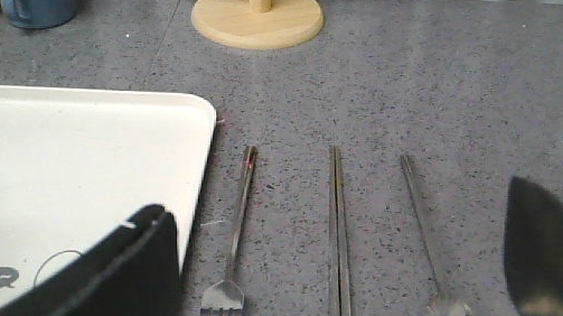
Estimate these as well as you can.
Input: What's the forward offset of the white plate at x=75, y=158 from the fingertips along the tool axis? (Unit: mm) No need to be exact.
Output: 275 millimetres
Input: What's the planar correction from the current tool axis to the fork at x=222, y=300? (Unit: mm) No need to be exact.
Output: left by 70 millimetres; down by 158 millimetres
Input: How far apart sideways are the gripper tips and the white plate at x=75, y=158, and in what direction? (Unit: mm) No need to be exact.
Output: left by 201 millimetres
Input: Distance the end effector must still advance to come level with the fork at x=222, y=300? (Unit: mm) No need to be exact.
Output: 161 millimetres
